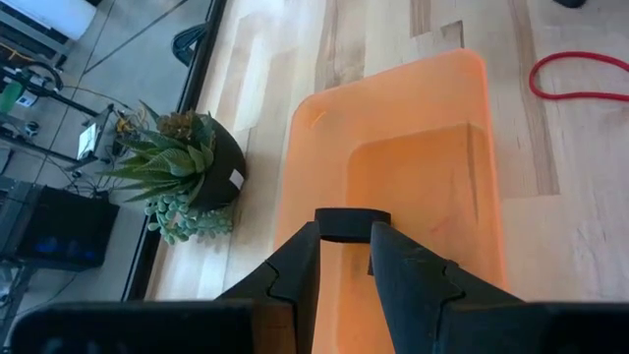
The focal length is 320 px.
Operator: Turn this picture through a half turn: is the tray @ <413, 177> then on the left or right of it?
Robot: left
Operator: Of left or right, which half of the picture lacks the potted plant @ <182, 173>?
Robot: right
